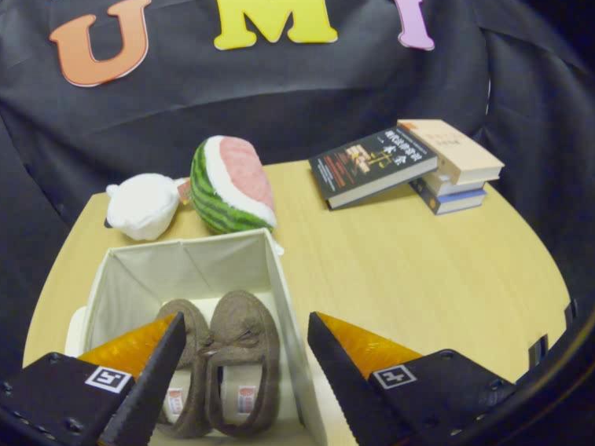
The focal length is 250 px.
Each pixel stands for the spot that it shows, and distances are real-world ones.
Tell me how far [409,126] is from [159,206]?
63.2cm

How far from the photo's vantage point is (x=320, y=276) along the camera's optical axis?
398 mm

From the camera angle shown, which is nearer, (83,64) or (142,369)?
(142,369)

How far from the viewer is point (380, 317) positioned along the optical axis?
13.06 inches

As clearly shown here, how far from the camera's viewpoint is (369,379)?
0.077m

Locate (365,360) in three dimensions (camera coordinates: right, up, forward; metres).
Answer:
(0.034, -0.070, 0.095)

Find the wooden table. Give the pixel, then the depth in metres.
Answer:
(419, 274), 0.385 metres

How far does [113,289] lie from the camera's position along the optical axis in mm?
215

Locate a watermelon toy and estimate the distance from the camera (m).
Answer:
(230, 184), 0.389 m

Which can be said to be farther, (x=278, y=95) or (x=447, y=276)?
(x=278, y=95)

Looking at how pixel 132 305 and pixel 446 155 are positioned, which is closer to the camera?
pixel 132 305

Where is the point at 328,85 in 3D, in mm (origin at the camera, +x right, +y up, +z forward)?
(109, 450, 627)

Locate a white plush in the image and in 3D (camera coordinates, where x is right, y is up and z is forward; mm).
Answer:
(144, 205), at (-273, 34, 394)

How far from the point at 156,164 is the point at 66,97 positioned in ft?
1.328

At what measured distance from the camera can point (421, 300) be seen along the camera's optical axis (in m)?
0.345

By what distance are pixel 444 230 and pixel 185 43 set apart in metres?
0.796

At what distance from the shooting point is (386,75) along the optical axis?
0.634 m

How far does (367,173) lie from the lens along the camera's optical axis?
499 millimetres

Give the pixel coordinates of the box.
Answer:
[120,274]

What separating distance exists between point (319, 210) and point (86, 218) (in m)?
0.613

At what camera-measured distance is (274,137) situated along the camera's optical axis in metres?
0.705
